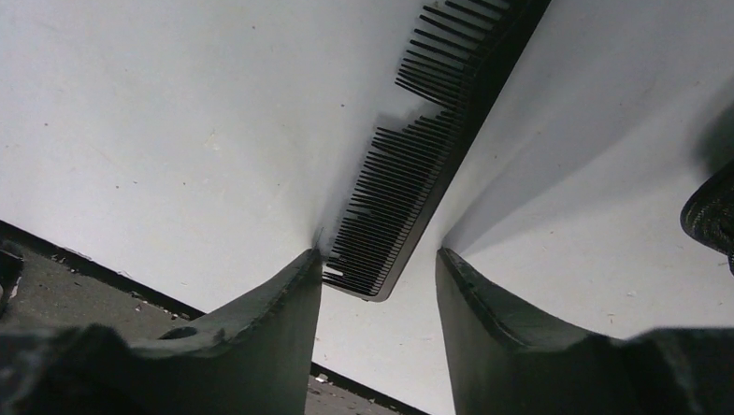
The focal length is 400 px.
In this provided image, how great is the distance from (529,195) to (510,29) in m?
0.055

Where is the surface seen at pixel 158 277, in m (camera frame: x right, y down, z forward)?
(-0.083, 0.028, 0.161)

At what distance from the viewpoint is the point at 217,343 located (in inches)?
2.49

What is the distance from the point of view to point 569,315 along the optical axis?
16.8cm

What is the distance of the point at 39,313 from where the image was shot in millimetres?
173

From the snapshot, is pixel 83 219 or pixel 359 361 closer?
pixel 83 219

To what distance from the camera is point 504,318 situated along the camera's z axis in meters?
0.082

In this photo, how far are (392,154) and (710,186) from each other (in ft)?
0.298

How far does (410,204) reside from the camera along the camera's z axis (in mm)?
134

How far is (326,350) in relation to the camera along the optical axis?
189mm

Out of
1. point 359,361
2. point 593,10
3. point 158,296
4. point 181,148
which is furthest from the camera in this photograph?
point 359,361

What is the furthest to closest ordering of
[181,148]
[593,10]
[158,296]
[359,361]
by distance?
[359,361]
[158,296]
[181,148]
[593,10]

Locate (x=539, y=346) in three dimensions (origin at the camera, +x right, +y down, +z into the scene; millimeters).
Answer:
(26, 21, 60)

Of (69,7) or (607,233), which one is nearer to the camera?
(69,7)

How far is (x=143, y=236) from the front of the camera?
0.148 meters

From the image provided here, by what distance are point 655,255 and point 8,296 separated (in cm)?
25.4

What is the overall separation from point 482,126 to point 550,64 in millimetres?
24

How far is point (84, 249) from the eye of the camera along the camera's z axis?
0.503 feet

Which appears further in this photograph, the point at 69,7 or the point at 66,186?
the point at 66,186

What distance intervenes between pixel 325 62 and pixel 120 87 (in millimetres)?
59

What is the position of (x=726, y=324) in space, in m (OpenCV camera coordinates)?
(0.158, 0.051, 0.169)

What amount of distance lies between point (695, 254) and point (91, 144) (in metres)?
0.212

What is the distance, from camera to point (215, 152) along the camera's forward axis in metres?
0.126
